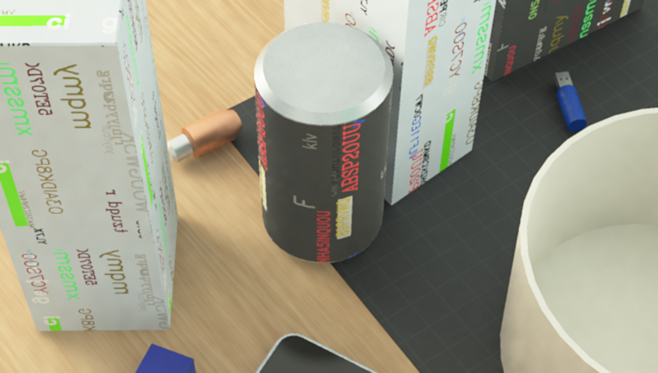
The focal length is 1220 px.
The camera's distance to the plug near column 205, row 135 comes out to 684 mm.
The camera's distance to pixel column 241, row 148 is greater than its distance to the can near column 323, row 139 by 135 mm.
Pixel column 633, row 132 is at a depth of 604 mm.
The plug near column 205, row 135 and the can near column 323, row 139 sit about 136 mm from each other.
Of pixel column 523, row 45 and pixel column 0, row 123, the one sitting further away is pixel column 523, row 45.
The picture puts pixel column 158, row 159 at a depth of 587 mm.
